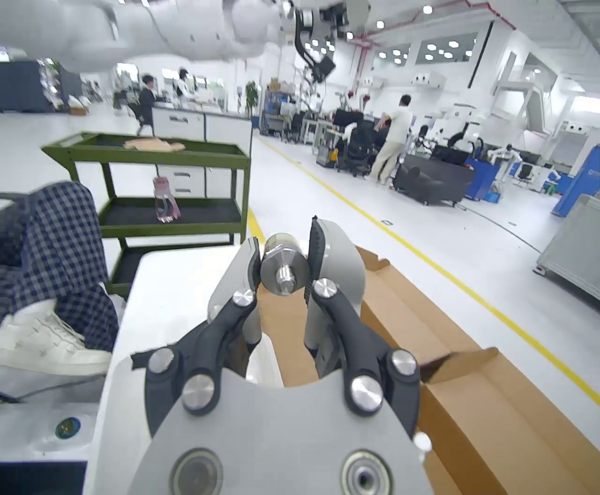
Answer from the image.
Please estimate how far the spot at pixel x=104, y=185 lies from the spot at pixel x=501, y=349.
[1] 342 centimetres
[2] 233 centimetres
1
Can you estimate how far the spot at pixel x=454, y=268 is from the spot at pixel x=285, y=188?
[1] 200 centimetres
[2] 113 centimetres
1
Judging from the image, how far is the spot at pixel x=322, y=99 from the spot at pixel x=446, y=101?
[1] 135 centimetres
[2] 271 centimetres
2
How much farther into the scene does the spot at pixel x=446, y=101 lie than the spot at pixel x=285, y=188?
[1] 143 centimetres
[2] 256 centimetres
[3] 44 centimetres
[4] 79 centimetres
1
